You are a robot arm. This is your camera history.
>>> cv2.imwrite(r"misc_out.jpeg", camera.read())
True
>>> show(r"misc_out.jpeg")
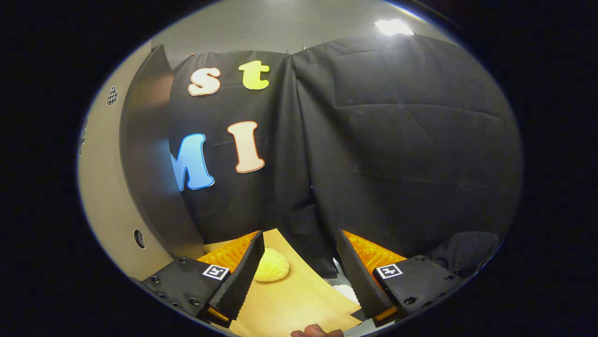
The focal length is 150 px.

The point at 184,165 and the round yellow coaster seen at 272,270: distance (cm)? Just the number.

66.6

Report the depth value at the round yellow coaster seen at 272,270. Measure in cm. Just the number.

43.9

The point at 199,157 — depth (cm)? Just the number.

62.6

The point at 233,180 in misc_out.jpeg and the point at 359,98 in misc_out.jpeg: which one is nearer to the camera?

point at 359,98 in misc_out.jpeg

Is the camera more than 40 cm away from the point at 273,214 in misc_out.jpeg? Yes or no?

Yes.

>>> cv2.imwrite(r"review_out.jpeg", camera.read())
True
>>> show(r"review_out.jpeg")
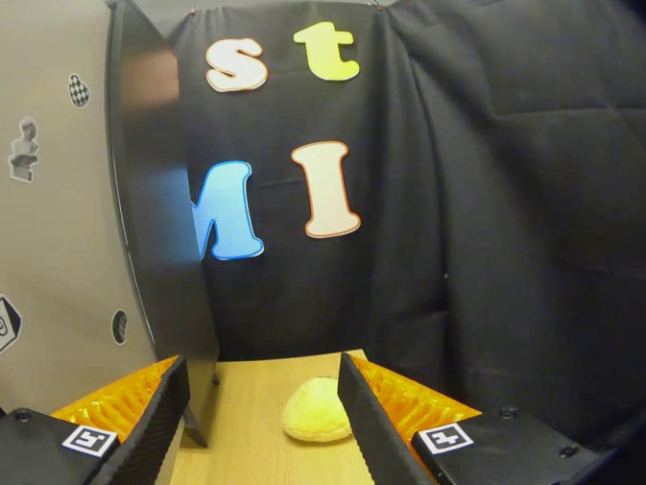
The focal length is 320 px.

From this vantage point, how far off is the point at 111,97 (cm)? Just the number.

27.5

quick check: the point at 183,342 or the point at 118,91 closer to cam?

point at 118,91

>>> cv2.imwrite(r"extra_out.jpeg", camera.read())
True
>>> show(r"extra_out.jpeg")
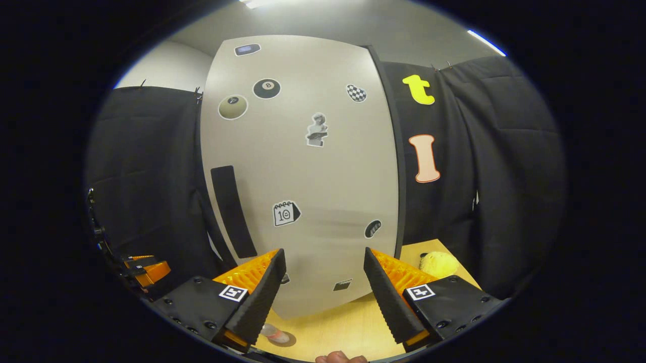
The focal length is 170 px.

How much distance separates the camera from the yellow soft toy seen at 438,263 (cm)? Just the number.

45.5

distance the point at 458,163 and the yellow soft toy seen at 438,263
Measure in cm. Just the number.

68.5

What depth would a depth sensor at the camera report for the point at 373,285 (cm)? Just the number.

10.3

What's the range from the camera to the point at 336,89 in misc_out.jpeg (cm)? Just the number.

62.7

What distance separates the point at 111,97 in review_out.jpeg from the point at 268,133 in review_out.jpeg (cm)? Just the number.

59.4

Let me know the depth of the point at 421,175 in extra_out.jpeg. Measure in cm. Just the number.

81.4

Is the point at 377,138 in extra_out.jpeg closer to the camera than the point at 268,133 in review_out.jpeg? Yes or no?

Yes.

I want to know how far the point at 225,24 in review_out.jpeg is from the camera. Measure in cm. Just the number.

75.2

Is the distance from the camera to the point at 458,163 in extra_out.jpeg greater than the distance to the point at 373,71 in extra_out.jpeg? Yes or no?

Yes.

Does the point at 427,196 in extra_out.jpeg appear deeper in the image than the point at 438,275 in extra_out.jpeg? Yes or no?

Yes.

